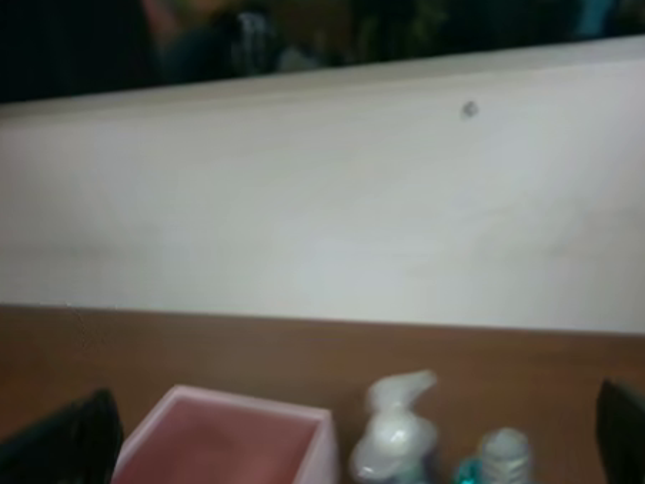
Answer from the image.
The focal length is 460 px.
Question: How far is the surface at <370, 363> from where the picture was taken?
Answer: 671 millimetres

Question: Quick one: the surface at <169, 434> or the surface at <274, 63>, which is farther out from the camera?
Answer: The surface at <274, 63>

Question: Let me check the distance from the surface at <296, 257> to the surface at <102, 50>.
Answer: 435 millimetres

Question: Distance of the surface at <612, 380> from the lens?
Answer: 573 millimetres

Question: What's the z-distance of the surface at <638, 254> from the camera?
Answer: 595 millimetres

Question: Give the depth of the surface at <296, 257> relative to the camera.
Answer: 752 millimetres

